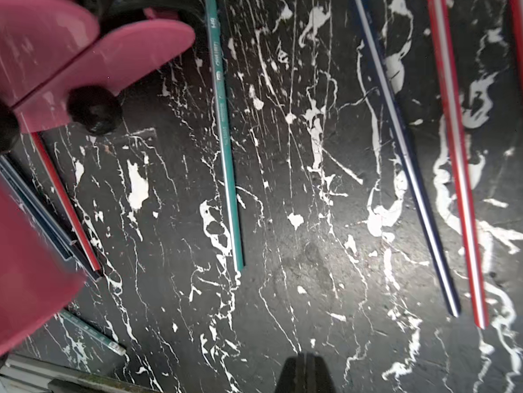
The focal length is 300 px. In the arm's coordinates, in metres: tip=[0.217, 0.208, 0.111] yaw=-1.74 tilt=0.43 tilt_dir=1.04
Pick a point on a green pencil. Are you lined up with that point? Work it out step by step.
Green pencil: pixel (214, 28)
Going straight down, the gripper lands at: (372, 241)
Gap right in the picture ≈ -0.102 m
Gap up in the picture ≈ 0.115 m
Picture right, in the arm's axes = (cos(yaw), sin(yaw)) = (cos(-1.74), sin(-1.74)) = (-0.168, -0.986)
Picture up, in the arm's axes = (-sin(yaw), cos(yaw)) = (0.986, -0.168)
Move = gap right * picture right + gap up * picture up = -0.102 * (-0.168, -0.986) + 0.115 * (0.986, -0.168) = (0.131, 0.081) m
Target = tip + move = (0.217, 0.208) + (0.131, 0.081) = (0.348, 0.289) m
Length of the move = sqrt(0.131^2 + 0.081^2) = 0.154 m
Lined up (within 0.02 m)? 0.154 >= 0.02, so no
